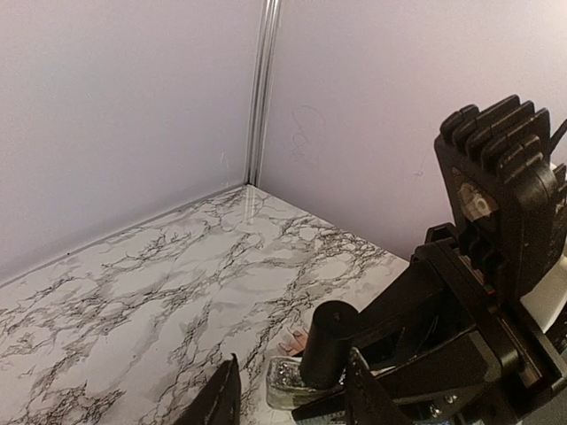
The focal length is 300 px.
Query: Give the two-axis move, ignoring depth, that centers the gripper on the dark cylinder at (331,332).
A) right 1.1 cm / down 2.3 cm B) right 1.1 cm / up 2.3 cm
Result: B
